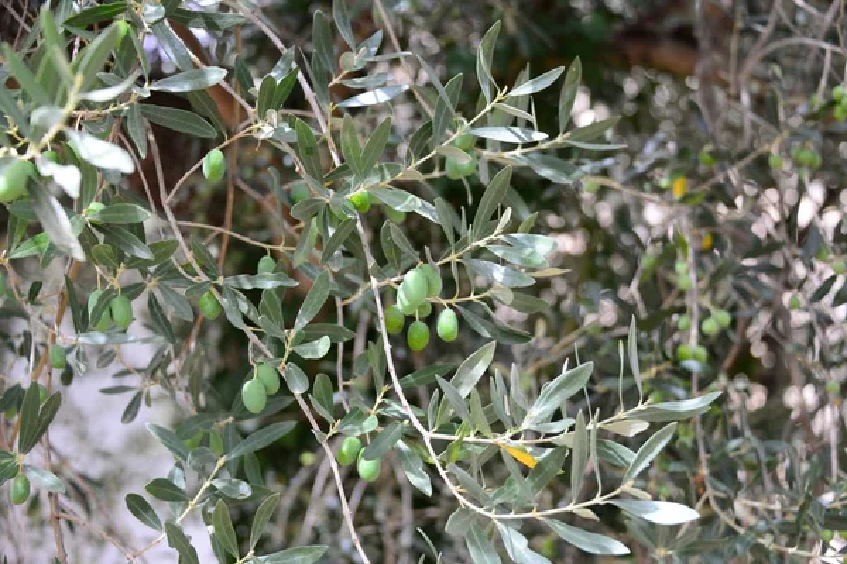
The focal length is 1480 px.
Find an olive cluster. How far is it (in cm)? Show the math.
Location: (419, 308)
Edge pixels: (415, 268), (425, 347)
Size in the image = sqrt((425 - 415)**2 + (347 - 268)**2) = 80 px
True size ~ 5.0 cm
Depth = focal length * true size / size in the image = 1480 * 5.0 / 80 = 92.5 cm
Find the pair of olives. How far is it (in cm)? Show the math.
Location: (260, 388)
Edge pixels: (249, 411), (271, 365)
Size in the image = sqrt((271 - 249)**2 + (411 - 365)**2) = 51 px
True size ~ 3.2 cm
Depth = focal length * true size / size in the image = 1480 * 3.2 / 51 = 92.9 cm
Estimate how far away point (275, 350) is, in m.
0.97
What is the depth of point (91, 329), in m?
0.99
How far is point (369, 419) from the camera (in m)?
0.94
